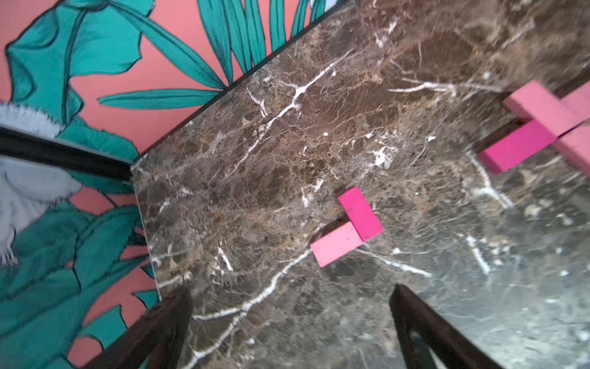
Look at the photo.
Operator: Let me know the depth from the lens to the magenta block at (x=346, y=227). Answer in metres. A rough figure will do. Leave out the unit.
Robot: 0.26
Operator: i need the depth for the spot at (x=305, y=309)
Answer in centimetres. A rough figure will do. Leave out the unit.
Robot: 27
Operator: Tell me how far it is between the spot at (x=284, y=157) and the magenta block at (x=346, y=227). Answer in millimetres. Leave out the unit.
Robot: 134
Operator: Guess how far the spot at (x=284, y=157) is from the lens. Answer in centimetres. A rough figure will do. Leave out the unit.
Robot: 32
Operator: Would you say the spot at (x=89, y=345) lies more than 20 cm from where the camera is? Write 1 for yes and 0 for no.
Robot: 1
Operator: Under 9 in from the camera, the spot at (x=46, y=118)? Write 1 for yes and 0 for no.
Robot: 0
